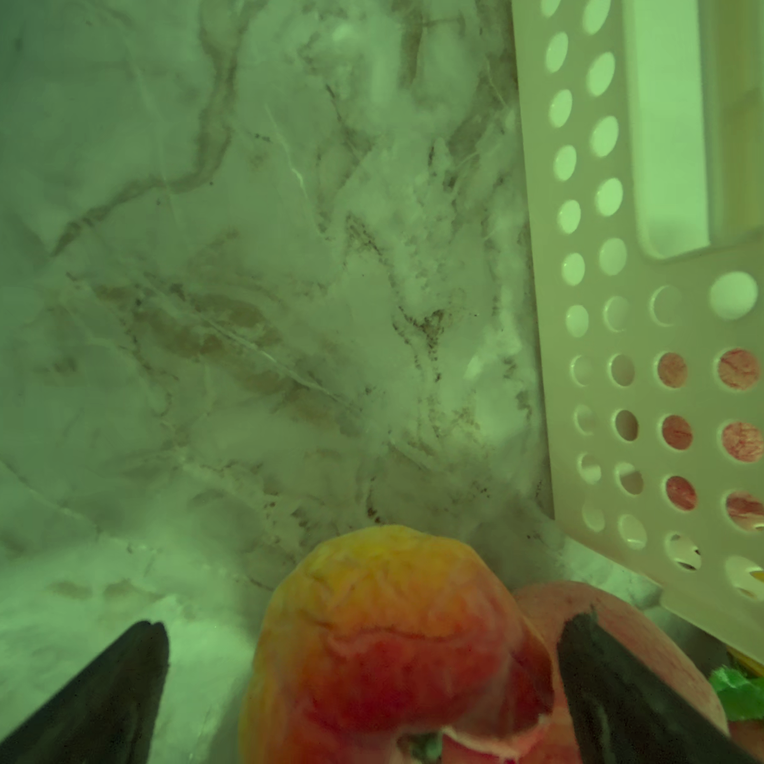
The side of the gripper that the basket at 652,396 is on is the right.
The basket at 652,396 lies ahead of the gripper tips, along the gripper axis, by 3.7 cm.
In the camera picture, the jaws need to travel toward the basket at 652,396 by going up.
